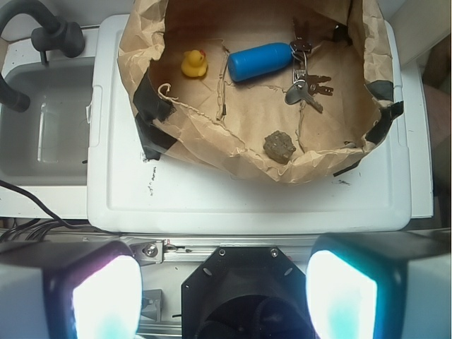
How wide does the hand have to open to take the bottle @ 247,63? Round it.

3 cm wide.

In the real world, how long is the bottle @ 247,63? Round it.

My estimate is 8 cm.

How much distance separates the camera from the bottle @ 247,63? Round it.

The camera is 27 cm from the bottle @ 247,63.

